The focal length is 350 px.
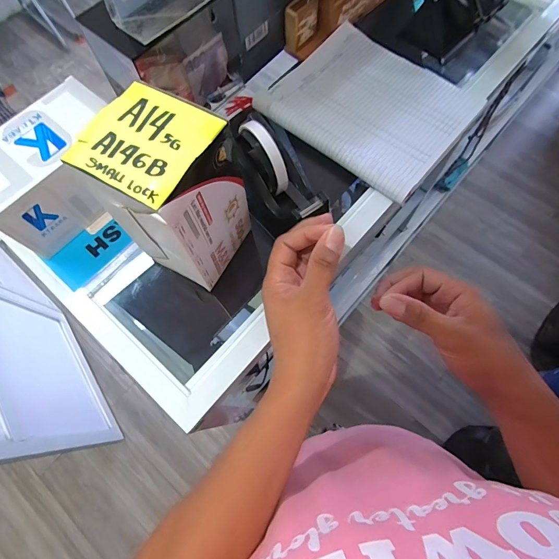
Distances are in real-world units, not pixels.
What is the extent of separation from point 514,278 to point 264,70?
1.44 meters

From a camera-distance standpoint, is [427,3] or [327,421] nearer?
[427,3]

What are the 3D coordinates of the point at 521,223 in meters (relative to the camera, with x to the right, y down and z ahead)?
(1.108, -0.256, 1.613)

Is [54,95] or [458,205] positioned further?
[458,205]

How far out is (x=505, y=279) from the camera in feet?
4.93

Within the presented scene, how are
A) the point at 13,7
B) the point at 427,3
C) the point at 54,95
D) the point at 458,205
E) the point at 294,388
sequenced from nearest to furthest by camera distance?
the point at 294,388 → the point at 54,95 → the point at 427,3 → the point at 458,205 → the point at 13,7

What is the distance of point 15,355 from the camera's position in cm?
116.7

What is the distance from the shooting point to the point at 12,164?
0.37 m

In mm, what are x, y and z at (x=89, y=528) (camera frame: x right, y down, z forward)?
(-672, 880, 1246)

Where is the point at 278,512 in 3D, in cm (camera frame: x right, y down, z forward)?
(-0.1, 18.9, 28.6)

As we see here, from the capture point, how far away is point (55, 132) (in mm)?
382

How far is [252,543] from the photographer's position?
0.904ft

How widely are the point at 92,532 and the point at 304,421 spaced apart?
1.40m

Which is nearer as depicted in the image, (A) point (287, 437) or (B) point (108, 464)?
(A) point (287, 437)

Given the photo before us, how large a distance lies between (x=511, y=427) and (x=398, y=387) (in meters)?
1.10

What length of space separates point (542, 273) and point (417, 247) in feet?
1.73

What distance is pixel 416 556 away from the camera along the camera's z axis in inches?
7.73

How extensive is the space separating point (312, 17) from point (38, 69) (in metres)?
2.11

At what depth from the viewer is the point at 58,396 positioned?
4.060ft

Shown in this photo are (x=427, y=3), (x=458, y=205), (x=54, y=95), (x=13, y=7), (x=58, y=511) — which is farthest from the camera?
(x=13, y=7)

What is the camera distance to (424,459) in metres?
0.32

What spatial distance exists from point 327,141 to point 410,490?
1.274ft

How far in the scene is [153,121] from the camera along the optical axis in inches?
11.02
